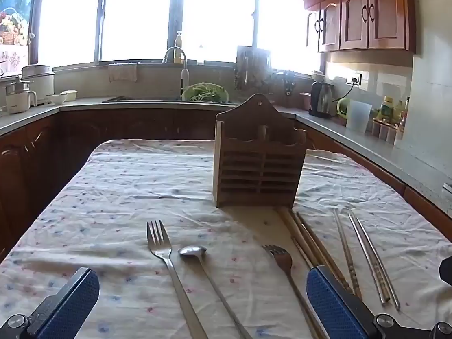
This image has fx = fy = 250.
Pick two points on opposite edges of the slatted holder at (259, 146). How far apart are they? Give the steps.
Actual size ≈ 19.3 cm
Edges: (258, 205), (262, 94)
Apparent size = √((262 − 258)² + (205 − 94)²) = 111 px
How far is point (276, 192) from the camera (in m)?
0.416
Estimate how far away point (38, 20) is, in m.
1.517
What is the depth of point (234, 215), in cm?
39.5
